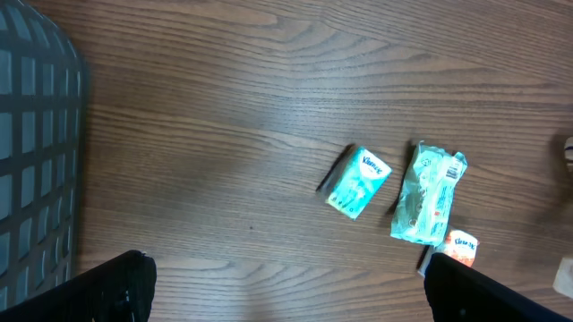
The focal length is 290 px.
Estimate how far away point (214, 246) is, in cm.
34.2
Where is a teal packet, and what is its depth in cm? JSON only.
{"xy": [434, 173], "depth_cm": 34.3}
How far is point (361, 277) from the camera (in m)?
0.383
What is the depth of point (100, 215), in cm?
31.5
